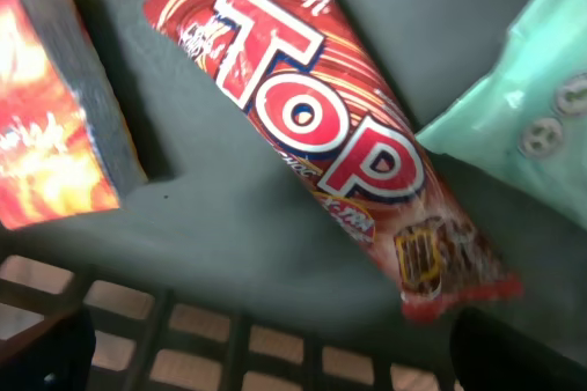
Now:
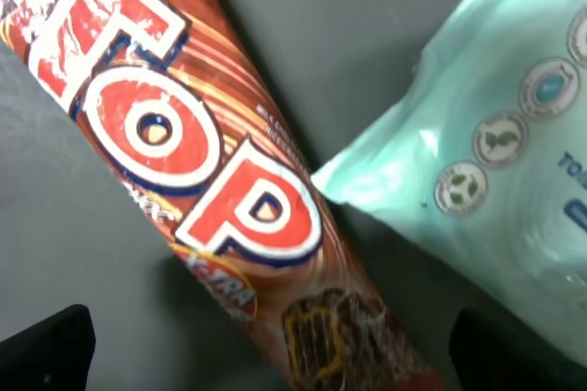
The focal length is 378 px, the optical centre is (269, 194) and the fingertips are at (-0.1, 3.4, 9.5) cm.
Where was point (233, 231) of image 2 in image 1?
[358, 180]
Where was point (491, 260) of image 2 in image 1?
[566, 190]
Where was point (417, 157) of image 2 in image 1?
[503, 116]
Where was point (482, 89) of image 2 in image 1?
[561, 56]
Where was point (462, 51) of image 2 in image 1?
[545, 26]
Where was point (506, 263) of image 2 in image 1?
[580, 191]
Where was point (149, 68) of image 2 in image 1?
[298, 73]
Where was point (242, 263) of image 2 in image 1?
[365, 201]
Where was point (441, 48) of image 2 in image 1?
[526, 25]
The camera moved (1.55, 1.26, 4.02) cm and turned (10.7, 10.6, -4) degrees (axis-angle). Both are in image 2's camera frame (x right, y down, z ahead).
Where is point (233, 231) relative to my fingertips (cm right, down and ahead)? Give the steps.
Match in image 1: (358, 180)
Lens distortion: small
Without the rotation = (358, 180) rotated by (-10.7, -10.6, 4) degrees = (285, 254)
Shift in x = 285 - 233 = 52 px
Pixels from centre = 285 - 269 = 16 px
Depth = (focal length * move right - pixels from centre * move ahead) / shift = (378 * 1.55 - 16 * 4.02) / 52 = (585.9 - 64.32) / 52 = 521.58 / 52 = 10.0 cm
Right of the camera = (x - centre x) * depth / focal length = (233 - 269) * 10.0 / 378 = -1.0 cm
Down from the camera = (y - centre y) * depth / focal length = (231 - 194) * 10.0 / 378 = 1.0 cm
Offset = (right, down, depth) - fingertips = (-1.0, 1.0, 10.0) - (-0.1, 3.4, 9.5) = (-0.9, -2.4, 0.5) cm
Between the fingers? no
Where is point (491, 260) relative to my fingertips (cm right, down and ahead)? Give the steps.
Match in image 1: (566, 190)
Lens distortion: small, but there's too little parallax to triangulate reliably
Estimated depth: about 10.7 cm
Right of the camera = (x - centre x) * depth / focal length = (491 - 269) * 10.7 / 378 = 6.3 cm
Down from the camera = (y - centre y) * depth / focal length = (260 - 194) * 10.7 / 378 = 1.9 cm
Offset = (right, down, depth) - fingertips = (6.3, 1.9, 10.7) - (-0.1, 3.4, 9.5) = (6.4, -1.5, 1.2) cm
Between the fingers? no
